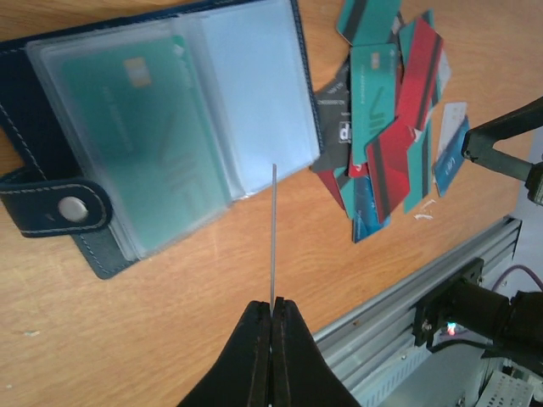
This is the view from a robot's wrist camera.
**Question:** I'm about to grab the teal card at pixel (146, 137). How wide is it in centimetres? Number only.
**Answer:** 5.6

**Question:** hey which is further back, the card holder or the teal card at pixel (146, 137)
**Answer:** teal card

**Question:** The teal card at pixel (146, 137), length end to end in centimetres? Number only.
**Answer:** 8.8

